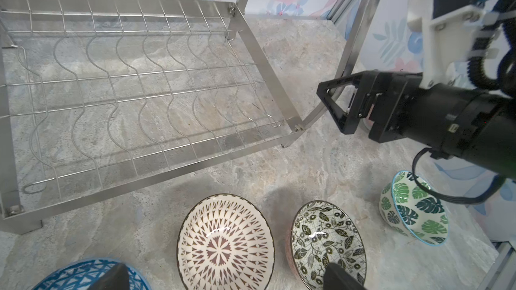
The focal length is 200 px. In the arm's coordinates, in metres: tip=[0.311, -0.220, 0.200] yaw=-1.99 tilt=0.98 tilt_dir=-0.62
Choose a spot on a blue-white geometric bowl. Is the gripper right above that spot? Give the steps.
Blue-white geometric bowl: pixel (65, 285)
Going straight down, the gripper lands at: (188, 272)
Offset right in the image ~ -0.114 m
Offset up in the image ~ -0.008 m
Image right, in the arm's axes = (cos(yaw), sin(yaw)) = (cos(-1.99), sin(-1.99)) = (-0.407, -0.913)
Image up, in the arm's axes = (-sin(yaw), cos(yaw)) = (0.913, -0.407)
Move = offset right * image right + offset up * image up = -0.114 * (-0.407, -0.913) + (-0.008) * (0.913, -0.407) = (0.039, 0.107) m
Target = tip + move = (0.311, -0.220) + (0.039, 0.107) = (0.350, -0.113) m
Distance to move = sqrt(0.039**2 + 0.107**2) = 0.114 m
Lined up (within 0.02 m)? 0.114 >= 0.02, so no
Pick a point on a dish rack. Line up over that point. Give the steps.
Dish rack: pixel (133, 96)
Going straight down, the gripper lands at: (188, 272)
Offset right in the image ~ -0.105 m
Offset up in the image ~ 0.239 m
Image right, in the arm's axes = (cos(yaw), sin(yaw)) = (cos(-1.99), sin(-1.99)) = (-0.407, -0.913)
Image up, in the arm's axes = (-sin(yaw), cos(yaw)) = (0.913, -0.407)
Move = offset right * image right + offset up * image up = -0.105 * (-0.407, -0.913) + 0.239 * (0.913, -0.407) = (0.261, -0.001) m
Target = tip + move = (0.311, -0.220) + (0.261, -0.001) = (0.572, -0.221) m
Distance to move = sqrt(0.261**2 + (-0.001)**2) = 0.261 m
Lined up already (within 0.02 m)? 0.261 >= 0.02, so no
